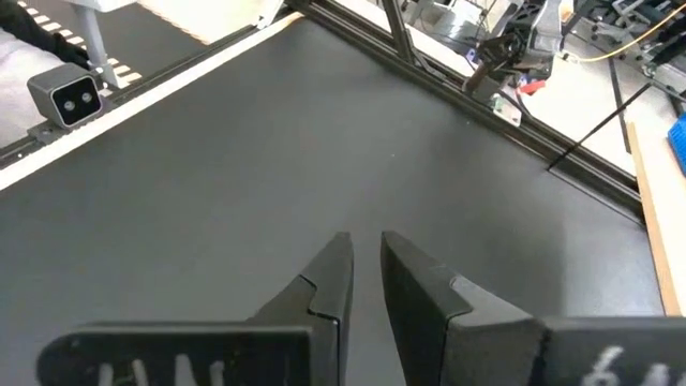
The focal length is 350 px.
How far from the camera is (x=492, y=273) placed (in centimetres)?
40.7

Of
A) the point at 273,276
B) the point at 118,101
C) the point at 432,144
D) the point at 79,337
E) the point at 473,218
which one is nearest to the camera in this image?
the point at 79,337

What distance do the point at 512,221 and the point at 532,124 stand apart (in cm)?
23.5

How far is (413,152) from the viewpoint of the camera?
0.491m

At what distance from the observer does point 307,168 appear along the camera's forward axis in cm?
41.4

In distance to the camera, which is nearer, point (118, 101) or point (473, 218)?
point (118, 101)

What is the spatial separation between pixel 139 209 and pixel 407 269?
316 mm

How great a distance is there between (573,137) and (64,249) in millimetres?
744

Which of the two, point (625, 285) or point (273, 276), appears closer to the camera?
point (273, 276)

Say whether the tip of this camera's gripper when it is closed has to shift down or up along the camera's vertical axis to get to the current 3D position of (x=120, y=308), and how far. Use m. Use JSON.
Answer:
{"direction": "down", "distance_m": 0.072}

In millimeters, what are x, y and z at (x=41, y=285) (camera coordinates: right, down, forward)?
(-228, 71, 264)

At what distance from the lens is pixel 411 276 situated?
0.078 meters

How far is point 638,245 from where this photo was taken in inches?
20.75

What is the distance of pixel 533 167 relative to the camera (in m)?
0.563

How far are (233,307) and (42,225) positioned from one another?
173 millimetres

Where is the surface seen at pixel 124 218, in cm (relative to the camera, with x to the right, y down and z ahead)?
(-19.5, 2.3, 31.4)

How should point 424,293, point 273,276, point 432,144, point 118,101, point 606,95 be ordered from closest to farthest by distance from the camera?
point 424,293 < point 273,276 < point 118,101 < point 432,144 < point 606,95

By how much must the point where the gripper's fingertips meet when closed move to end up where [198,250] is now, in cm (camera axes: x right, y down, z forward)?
(-13.9, 3.4, 20.8)

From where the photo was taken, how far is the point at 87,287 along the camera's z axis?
27.2 centimetres

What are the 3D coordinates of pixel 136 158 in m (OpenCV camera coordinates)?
(-0.206, -0.035, 0.352)

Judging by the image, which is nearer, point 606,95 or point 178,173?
point 178,173

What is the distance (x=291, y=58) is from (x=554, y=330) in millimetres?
552

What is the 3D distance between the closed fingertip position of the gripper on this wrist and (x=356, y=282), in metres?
0.248

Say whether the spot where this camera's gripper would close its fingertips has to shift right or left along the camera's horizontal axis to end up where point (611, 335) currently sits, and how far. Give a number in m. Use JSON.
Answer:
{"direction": "right", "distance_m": 0.017}

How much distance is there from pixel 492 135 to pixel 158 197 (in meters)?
0.504

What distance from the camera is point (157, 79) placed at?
421 mm

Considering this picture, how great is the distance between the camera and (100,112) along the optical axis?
36.0cm
